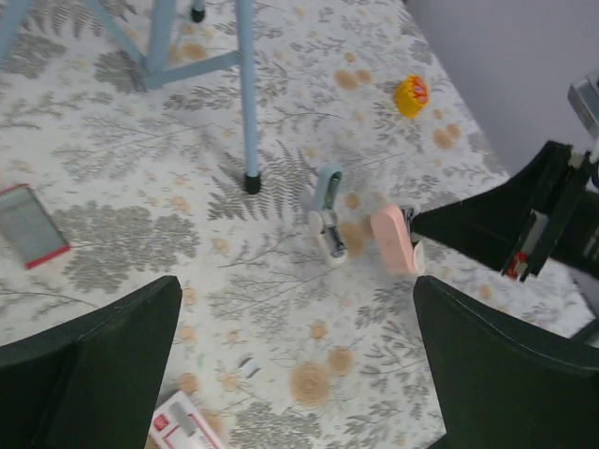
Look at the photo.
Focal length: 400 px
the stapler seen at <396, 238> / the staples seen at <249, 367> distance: 180mm
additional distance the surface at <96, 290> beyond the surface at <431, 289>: 216mm
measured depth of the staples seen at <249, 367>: 370mm
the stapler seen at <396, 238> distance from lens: 316mm
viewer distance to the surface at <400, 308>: 468mm
